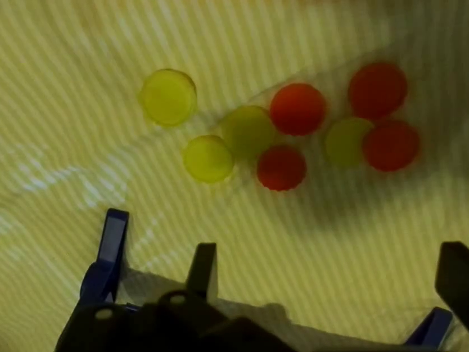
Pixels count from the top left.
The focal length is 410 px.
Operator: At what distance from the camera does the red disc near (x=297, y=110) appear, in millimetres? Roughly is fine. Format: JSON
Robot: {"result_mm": 235}
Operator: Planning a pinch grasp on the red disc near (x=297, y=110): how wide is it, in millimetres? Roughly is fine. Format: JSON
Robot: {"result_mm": 32}
